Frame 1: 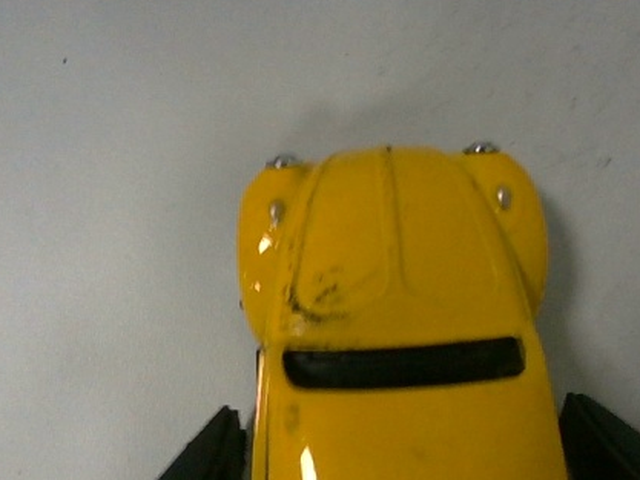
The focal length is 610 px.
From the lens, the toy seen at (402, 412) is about 8 centimeters away.
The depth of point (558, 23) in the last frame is 12 centimeters.
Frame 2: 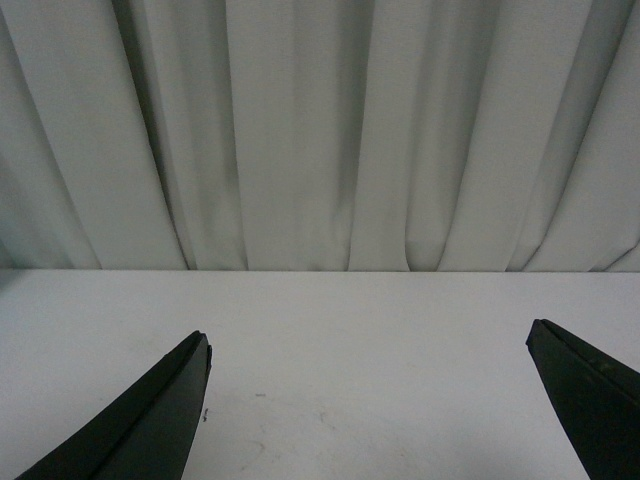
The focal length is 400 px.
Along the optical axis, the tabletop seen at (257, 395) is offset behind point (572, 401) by 31 centimeters.
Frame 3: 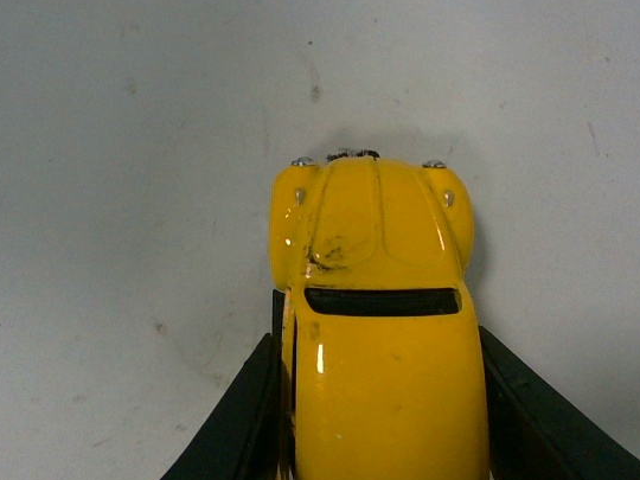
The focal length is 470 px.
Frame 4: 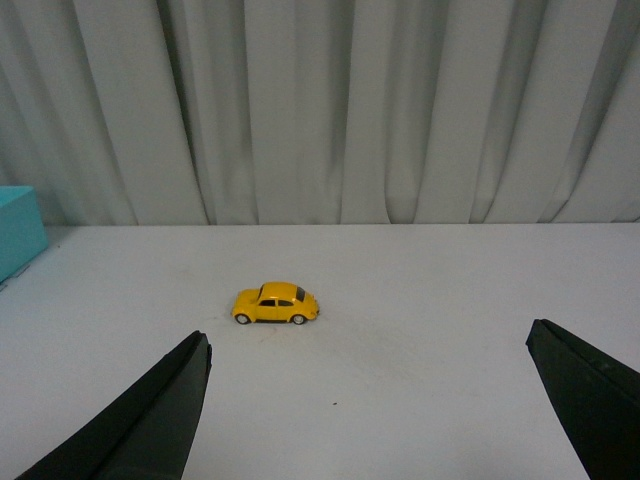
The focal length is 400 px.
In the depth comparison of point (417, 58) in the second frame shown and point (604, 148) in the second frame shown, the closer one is point (417, 58) in the second frame shown.
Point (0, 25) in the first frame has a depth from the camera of 14 centimeters.
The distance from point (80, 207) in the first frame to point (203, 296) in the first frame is 3 centimeters.
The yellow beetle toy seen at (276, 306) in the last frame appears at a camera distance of 46 centimeters.
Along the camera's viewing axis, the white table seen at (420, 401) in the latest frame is 39 centimeters out.
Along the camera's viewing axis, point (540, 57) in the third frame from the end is 38 centimeters out.
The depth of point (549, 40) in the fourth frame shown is 51 centimeters.
